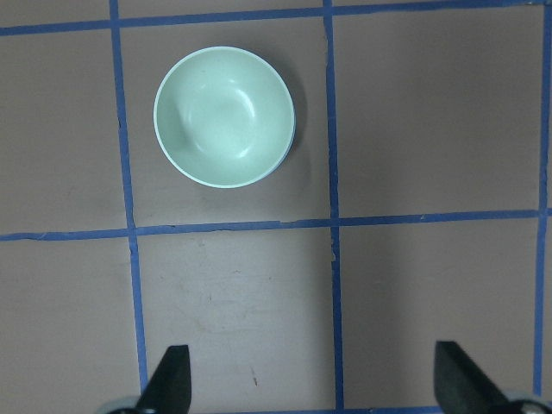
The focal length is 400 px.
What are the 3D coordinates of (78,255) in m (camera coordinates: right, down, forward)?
(-0.241, 0.057, 0.484)

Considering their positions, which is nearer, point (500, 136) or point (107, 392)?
point (500, 136)

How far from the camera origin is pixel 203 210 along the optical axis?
47.6 centimetres

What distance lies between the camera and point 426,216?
0.469 m

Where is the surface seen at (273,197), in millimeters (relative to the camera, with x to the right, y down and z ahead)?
(-5, -13, 472)

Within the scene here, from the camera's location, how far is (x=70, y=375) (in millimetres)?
499

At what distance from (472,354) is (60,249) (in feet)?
1.688

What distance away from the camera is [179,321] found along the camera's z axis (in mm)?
490

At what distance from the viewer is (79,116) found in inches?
18.42

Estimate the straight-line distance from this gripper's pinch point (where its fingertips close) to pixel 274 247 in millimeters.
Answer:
318

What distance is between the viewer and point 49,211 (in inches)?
18.91

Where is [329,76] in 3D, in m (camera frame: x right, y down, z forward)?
(0.058, -0.151, 0.456)

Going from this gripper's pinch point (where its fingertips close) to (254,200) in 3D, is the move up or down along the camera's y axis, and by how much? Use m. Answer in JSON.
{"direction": "up", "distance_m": 0.067}

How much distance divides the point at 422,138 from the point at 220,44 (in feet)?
0.836

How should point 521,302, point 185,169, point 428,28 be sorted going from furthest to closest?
point 521,302
point 428,28
point 185,169

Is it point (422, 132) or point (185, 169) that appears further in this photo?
point (422, 132)

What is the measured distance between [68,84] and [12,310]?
0.937ft

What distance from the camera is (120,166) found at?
1.552 ft

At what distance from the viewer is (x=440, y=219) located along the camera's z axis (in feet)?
1.538

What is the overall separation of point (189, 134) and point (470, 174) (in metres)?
0.324

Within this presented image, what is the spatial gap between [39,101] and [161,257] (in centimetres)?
23.2

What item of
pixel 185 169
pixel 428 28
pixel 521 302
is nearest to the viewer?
pixel 185 169

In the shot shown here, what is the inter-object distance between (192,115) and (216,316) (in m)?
0.241

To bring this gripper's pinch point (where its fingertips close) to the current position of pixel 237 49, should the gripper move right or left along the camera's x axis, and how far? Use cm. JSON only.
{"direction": "left", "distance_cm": 5.2}

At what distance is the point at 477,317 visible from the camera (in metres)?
0.479

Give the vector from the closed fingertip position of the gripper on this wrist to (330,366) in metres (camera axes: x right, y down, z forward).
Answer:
(0.052, 0.137, 0.330)
